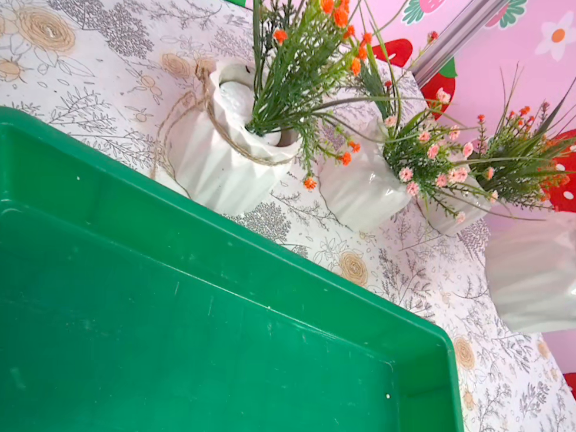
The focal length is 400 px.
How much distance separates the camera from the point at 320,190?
43.4 cm

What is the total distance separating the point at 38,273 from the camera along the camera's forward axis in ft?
0.789

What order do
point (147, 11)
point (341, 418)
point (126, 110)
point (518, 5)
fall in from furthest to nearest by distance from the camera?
point (518, 5) → point (147, 11) → point (126, 110) → point (341, 418)

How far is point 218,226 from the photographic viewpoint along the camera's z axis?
0.263 metres

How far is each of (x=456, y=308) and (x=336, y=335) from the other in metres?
0.215

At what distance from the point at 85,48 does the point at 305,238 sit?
0.235 meters

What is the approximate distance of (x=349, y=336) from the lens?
13.48 inches

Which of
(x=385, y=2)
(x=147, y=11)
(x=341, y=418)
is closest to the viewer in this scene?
(x=341, y=418)

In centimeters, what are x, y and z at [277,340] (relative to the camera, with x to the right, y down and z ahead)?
(-0.8, 9.5, 30.8)

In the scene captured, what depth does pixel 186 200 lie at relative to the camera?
10.10 inches

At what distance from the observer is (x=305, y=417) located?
11.21 inches

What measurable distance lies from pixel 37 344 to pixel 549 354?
65.2 centimetres

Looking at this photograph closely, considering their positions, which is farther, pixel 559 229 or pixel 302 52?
pixel 559 229

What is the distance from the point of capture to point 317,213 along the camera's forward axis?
41.3cm

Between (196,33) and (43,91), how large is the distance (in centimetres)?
18.2

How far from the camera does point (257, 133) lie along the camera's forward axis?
0.314 m

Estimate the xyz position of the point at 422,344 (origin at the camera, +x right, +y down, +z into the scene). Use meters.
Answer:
(0.121, 0.109, 0.337)

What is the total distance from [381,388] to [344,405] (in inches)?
1.96

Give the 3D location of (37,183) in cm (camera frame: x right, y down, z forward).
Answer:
(-14.5, -1.6, 24.2)

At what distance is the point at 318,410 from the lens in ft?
0.962

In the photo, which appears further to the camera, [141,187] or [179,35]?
[179,35]

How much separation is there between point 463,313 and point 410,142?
0.245 metres

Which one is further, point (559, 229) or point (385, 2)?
point (385, 2)
